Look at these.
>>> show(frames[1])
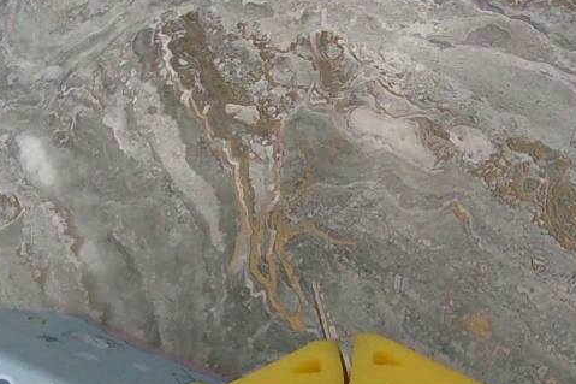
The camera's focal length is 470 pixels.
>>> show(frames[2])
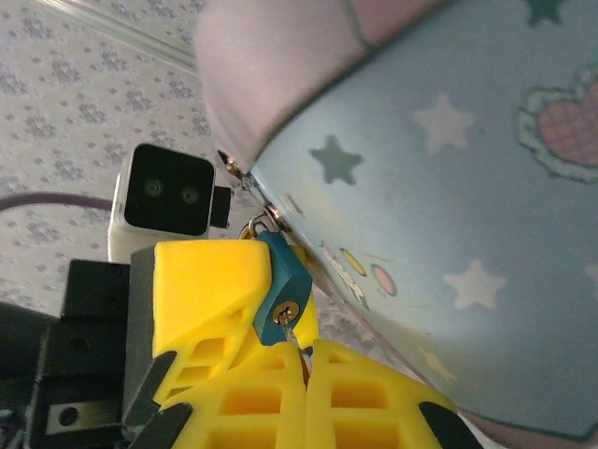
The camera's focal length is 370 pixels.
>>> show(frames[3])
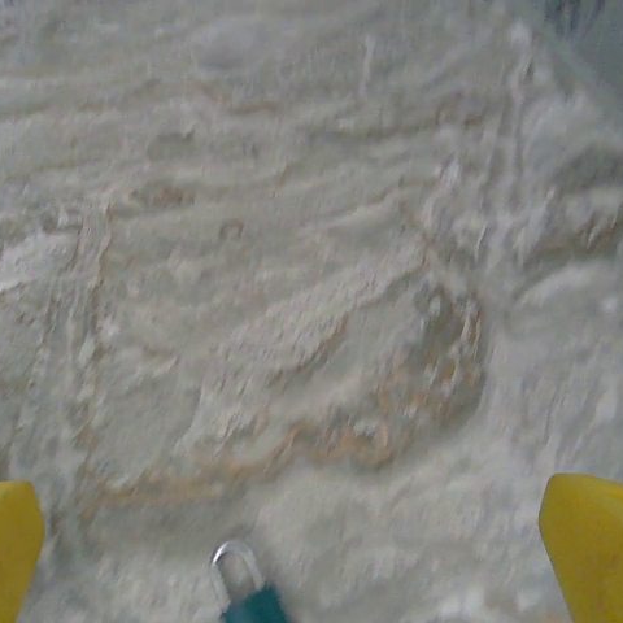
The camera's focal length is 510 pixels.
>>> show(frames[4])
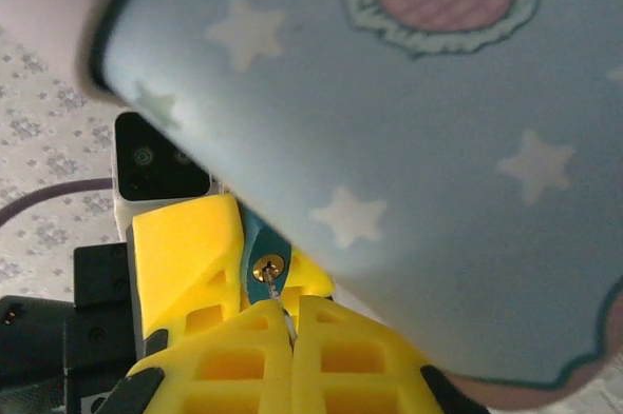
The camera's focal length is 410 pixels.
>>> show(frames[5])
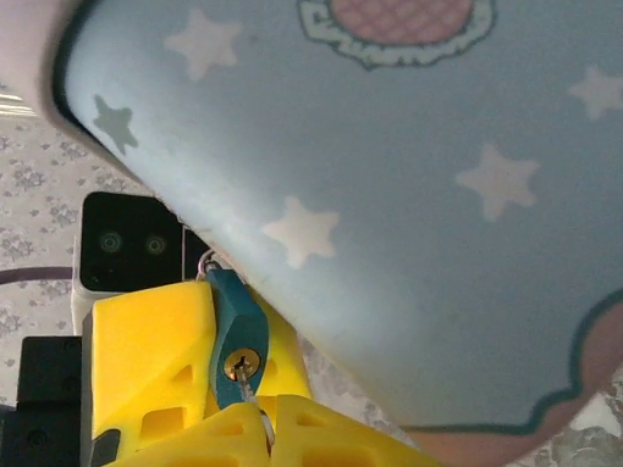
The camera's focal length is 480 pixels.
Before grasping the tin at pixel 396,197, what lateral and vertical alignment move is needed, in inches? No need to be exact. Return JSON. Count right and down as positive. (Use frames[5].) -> {"right_in": 0, "down_in": -2}
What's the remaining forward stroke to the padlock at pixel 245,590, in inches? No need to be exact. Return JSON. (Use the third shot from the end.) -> {"result_in": 3}
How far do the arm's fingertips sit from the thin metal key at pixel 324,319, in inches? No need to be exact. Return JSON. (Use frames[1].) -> {"result_in": 3}
